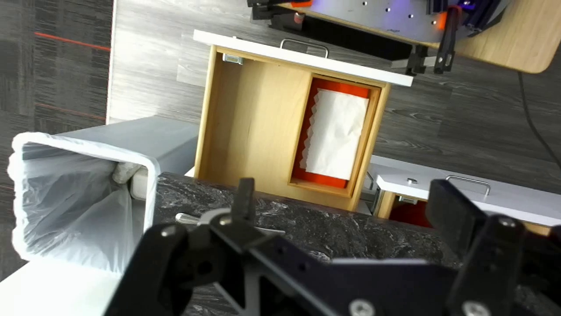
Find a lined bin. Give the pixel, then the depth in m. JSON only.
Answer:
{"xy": [88, 202], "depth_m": 1.088}

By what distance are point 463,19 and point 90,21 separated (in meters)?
1.50

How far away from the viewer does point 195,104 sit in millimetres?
1490

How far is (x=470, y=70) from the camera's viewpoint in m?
1.38

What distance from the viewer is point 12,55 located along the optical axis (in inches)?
58.20

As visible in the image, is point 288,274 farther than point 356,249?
No

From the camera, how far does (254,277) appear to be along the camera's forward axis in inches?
3.73

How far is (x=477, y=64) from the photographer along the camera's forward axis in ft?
4.50

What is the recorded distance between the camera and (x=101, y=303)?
1120 millimetres

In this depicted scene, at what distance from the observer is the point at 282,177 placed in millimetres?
805

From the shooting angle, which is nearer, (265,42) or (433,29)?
(433,29)

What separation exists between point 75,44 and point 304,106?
1304 millimetres

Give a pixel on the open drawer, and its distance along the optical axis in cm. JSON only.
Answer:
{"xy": [258, 127], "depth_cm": 78.0}

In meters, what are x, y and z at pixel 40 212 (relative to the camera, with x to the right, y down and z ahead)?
(-0.683, 0.150, 0.910)

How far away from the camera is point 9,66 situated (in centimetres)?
149.3

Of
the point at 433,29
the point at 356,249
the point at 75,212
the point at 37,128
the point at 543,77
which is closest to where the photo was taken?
the point at 433,29

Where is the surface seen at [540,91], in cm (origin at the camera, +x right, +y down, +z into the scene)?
(111.5, -29.0, 139.1)

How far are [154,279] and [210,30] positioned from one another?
4.821 ft

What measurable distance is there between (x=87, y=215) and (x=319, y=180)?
778 mm
